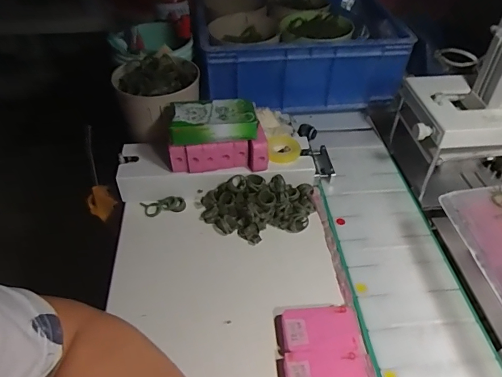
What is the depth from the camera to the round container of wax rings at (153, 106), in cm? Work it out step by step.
Edge pixels: (111, 81), (199, 81)
Physical size across the line of sight ≈ 12.4 cm
Size in pixels = 199 − 111 = 88 px
Focal length ≈ 410 px
Depth = focal length × physical size / size in pixels = 410 × 12.4 / 88 = 57.8 cm
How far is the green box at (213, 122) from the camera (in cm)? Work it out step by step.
Edge pixels: (169, 127), (258, 121)
Physical size across the line of sight ≈ 10.9 cm
Size in pixels = √((258 − 169)² + (127 − 121)²) = 89 px
Depth = focal length × physical size / size in pixels = 410 × 10.9 / 89 = 50.2 cm
